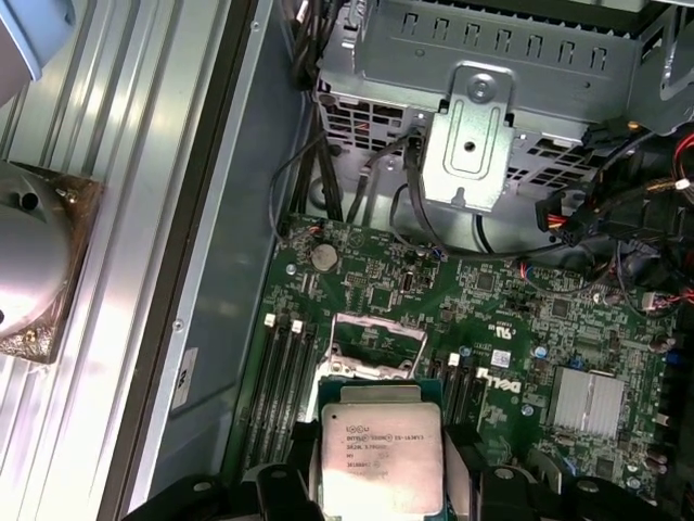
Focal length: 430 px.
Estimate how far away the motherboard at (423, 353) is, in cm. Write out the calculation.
True size ≈ 30.5 cm
Edges: (251, 343), (664, 368)
Apparent size = sqrt((664 - 251)^2 + (368 - 343)^2) = 414 px
Depth = focal length * true size / apparent size = 430 * 30.5 / 414 = 31.7 cm
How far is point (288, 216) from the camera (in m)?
0.336
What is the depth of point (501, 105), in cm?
25.1
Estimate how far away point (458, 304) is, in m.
0.323
